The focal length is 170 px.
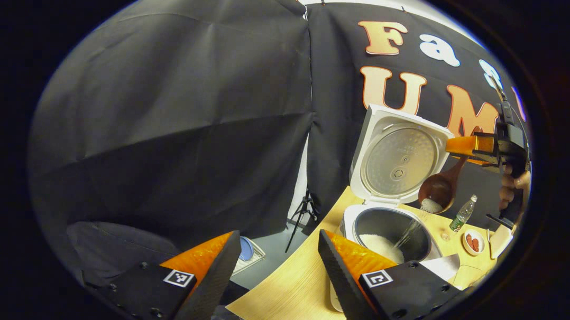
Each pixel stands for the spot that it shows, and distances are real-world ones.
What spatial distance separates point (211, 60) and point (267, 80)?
0.29m

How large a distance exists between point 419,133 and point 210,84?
21.29 inches

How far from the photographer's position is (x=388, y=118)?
0.941 ft

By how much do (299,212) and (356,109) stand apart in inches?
41.81

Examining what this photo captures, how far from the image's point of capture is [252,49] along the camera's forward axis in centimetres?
48.7

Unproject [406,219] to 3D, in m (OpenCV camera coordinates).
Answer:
(0.324, 0.174, 0.336)

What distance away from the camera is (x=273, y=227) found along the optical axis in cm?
139.3

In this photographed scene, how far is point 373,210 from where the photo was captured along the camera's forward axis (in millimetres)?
370

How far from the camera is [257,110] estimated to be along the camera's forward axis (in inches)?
24.45

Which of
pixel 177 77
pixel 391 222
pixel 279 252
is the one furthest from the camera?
pixel 279 252

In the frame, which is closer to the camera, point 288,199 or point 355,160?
point 355,160

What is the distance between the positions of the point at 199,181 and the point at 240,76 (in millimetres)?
415

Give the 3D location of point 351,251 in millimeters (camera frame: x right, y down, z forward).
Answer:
(49, 74, 98)

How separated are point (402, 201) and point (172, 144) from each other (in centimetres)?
64.1

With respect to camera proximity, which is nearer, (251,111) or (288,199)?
(251,111)

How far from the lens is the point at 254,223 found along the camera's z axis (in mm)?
1086

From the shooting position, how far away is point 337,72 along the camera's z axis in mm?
854

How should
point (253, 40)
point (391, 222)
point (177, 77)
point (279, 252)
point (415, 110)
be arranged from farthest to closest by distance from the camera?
point (279, 252), point (415, 110), point (253, 40), point (391, 222), point (177, 77)

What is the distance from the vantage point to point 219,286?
73 mm

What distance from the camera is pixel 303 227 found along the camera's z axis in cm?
156.2

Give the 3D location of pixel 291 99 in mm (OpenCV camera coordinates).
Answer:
(36, -350, 811)

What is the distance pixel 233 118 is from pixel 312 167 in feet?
2.54
